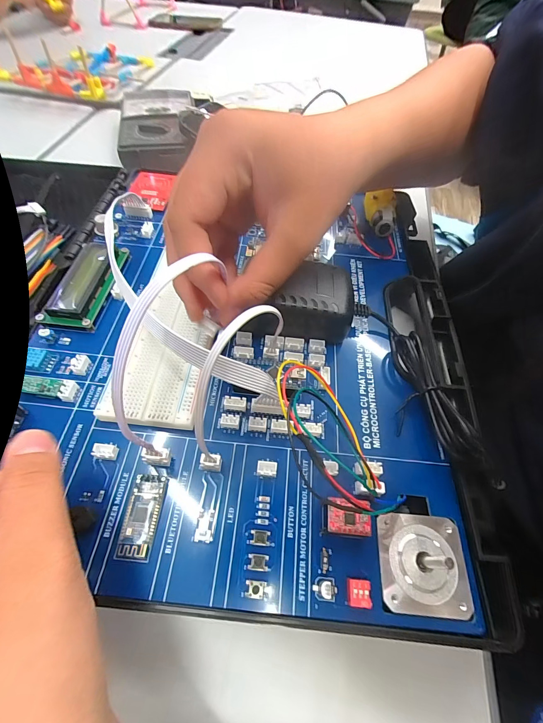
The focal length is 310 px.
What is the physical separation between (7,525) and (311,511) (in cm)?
12.6

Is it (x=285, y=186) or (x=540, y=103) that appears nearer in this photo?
(x=285, y=186)

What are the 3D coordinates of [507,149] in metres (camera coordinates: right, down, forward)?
(0.158, -0.142, 0.211)

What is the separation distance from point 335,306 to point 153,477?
0.144 m

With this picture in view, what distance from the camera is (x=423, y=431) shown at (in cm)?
19.0

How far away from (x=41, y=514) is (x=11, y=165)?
39.3 cm

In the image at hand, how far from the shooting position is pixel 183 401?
18.2 cm

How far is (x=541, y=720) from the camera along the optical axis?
0.513 feet

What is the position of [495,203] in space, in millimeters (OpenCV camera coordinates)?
(174, -123, 243)

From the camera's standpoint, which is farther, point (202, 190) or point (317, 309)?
point (317, 309)

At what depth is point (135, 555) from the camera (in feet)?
0.480

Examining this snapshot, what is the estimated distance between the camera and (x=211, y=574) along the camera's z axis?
14.8 centimetres

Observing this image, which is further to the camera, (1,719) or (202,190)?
(202,190)

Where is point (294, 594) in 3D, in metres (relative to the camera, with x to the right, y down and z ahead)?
(0.011, 0.108, 0.145)

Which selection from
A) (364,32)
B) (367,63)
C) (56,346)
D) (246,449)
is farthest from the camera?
(367,63)

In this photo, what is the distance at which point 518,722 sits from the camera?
184mm

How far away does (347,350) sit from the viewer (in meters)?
0.220

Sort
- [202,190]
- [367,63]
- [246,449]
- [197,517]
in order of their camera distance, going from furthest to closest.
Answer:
[367,63] → [246,449] → [197,517] → [202,190]

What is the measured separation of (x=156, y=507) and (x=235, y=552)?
4.5cm

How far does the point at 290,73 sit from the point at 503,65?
107.2cm

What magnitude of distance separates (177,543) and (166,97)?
0.541 m

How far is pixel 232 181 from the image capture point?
0.138m

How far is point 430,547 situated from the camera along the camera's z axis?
154 mm
